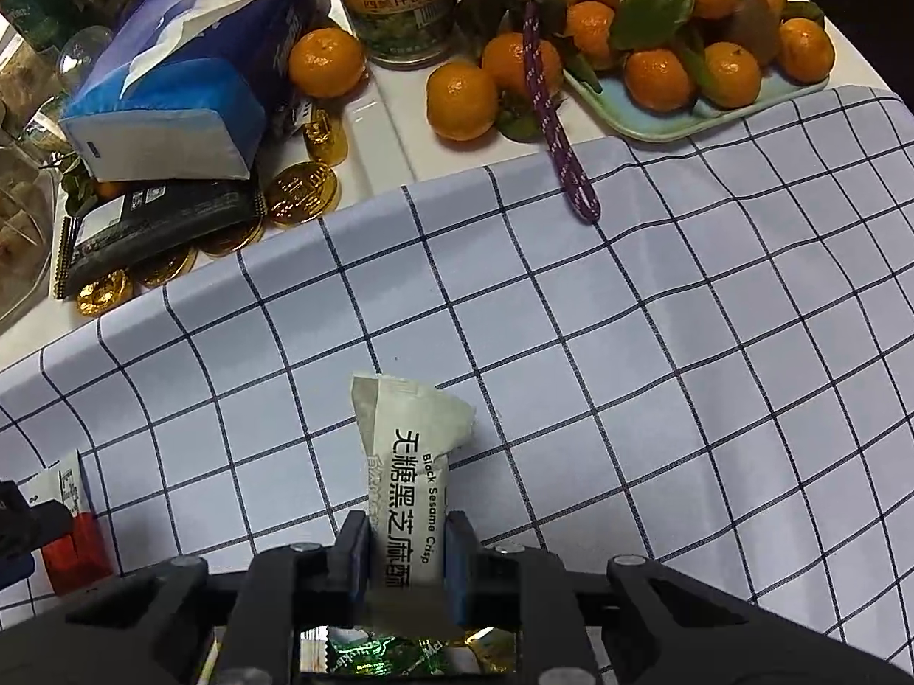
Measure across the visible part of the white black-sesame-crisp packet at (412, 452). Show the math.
Real size ≈ 5.1 cm
Edges: (412, 381), (412, 585)
Size in the image = 585 - 381 = 204 px
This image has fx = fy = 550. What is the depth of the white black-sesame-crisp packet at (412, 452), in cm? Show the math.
Depth = focal length · real size / size in the image = 550 · 5.1 / 204 = 13.8 cm
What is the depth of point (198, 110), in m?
0.213
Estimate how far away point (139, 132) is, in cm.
22.5
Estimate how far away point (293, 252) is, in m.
0.239
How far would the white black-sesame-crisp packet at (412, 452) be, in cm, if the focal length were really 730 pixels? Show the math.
Depth = focal length · real size / size in the image = 730 · 5.1 / 204 = 18.2 cm
